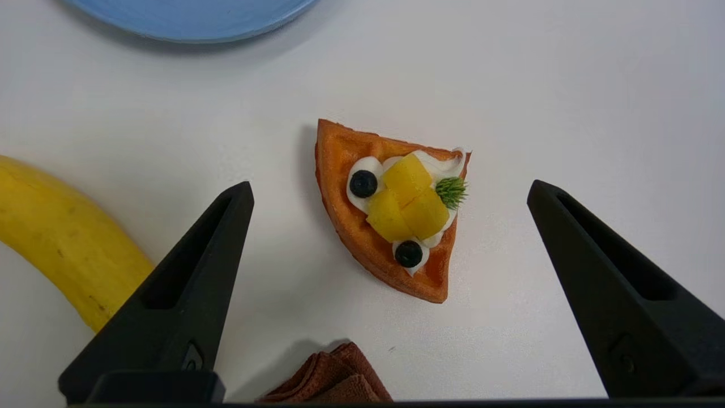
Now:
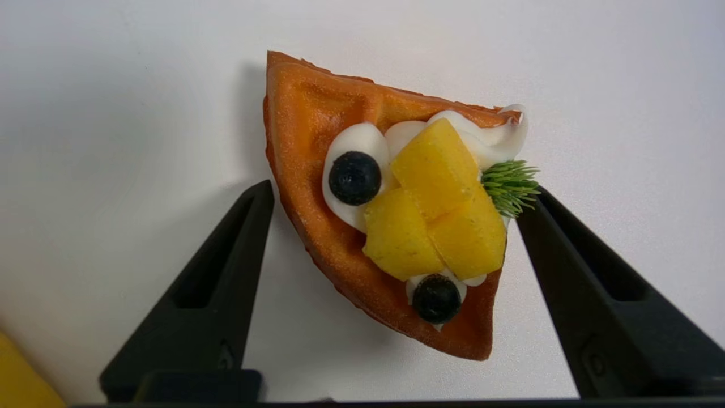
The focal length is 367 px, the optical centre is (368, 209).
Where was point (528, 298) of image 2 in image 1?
[487, 279]
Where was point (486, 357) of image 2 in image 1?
[442, 300]
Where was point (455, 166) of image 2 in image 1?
[415, 177]
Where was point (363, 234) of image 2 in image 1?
[367, 215]
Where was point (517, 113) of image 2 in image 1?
[460, 152]
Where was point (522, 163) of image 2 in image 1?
[459, 178]
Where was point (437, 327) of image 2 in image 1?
[411, 274]
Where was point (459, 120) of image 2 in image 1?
[423, 155]
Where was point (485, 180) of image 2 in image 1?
[437, 187]
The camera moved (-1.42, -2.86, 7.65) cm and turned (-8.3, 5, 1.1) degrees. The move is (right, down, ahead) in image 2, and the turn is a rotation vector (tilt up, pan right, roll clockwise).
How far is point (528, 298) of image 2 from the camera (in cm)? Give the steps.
Match in image 1: (487, 279)
Lens distortion: small
Corrected for the turn = (487, 279) rotated by (8.3, -5, -1.1) degrees = (452, 222)
Parallax in x = 452 - 528 = -76 px
Pixels from centre = 452 - 368 = 84 px
Depth = (focal length * move right - pixels from centre * move ahead) / parallax = (367 * (-1.42) - 84 * 7.65) / (-76) = (-521.14 - 642.6) / (-76) = -1163.74 / (-76) = 15.3 cm
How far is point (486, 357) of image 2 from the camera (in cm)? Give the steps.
Match in image 1: (442, 300)
Lens distortion: small
Corrected for the turn = (442, 300) rotated by (8.3, -5, -1.1) degrees = (409, 243)
Parallax in y = 243 - 357 = -114 px
Pixels from centre = 243 - 209 = 34 px
Depth = (focal length * move down - pixels from centre * move ahead) / parallax = (367 * (-2.86) - 34 * 7.65) / (-114) = (-1049.62 - 260.1) / (-114) = -1309.72 / (-114) = 11.5 cm
